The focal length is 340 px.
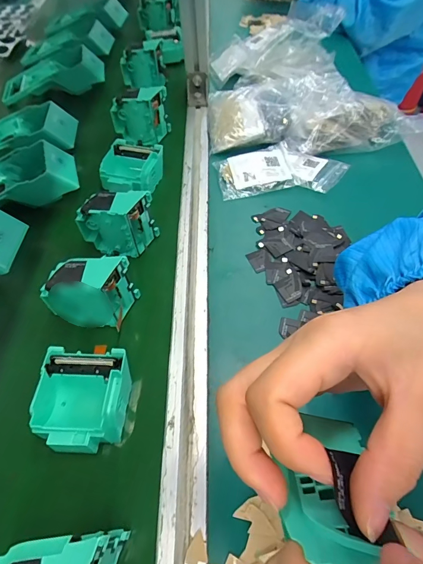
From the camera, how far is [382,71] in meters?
0.873

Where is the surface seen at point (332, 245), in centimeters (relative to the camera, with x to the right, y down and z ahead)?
(14.4, -4.3, 40.4)

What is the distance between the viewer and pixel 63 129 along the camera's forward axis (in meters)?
0.514

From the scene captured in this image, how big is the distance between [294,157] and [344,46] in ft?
1.450

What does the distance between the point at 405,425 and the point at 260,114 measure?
0.478 metres

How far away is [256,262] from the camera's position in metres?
0.401

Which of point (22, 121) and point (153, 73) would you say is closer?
point (22, 121)

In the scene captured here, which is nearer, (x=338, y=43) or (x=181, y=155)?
(x=181, y=155)

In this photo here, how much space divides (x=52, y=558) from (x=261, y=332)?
23.8cm

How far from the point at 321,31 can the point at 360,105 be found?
25.2 cm

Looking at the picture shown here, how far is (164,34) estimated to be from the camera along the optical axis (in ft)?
2.329

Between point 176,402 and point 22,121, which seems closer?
point 176,402

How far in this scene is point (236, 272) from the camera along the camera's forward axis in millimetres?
394

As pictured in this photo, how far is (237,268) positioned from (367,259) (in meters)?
0.178

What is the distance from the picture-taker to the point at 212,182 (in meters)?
0.478

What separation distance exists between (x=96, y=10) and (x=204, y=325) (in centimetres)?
81.1

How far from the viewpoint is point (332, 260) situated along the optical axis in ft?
1.287

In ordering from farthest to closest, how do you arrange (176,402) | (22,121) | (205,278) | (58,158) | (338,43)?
(338,43)
(22,121)
(58,158)
(205,278)
(176,402)

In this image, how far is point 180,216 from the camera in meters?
0.450

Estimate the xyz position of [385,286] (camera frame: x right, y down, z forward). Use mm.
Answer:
(111, 3, 217)

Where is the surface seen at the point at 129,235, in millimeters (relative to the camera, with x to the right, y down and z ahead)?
(-94, -53, 390)

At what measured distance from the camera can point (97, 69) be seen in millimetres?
635

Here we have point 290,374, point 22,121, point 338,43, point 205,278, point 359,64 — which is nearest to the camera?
point 290,374
